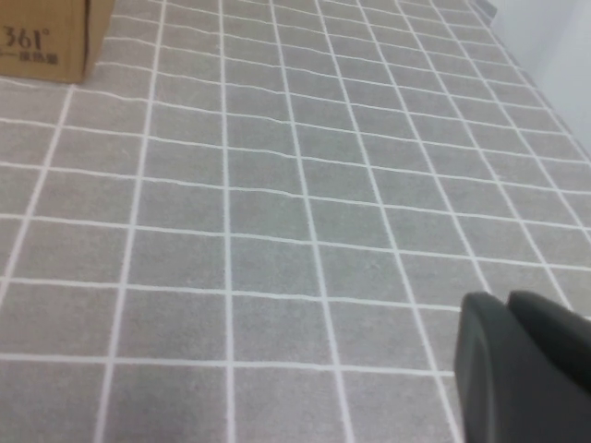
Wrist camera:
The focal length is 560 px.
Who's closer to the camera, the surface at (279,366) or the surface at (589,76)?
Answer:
surface at (279,366)
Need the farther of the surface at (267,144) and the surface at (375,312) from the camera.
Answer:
surface at (267,144)
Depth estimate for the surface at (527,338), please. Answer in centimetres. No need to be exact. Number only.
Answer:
9
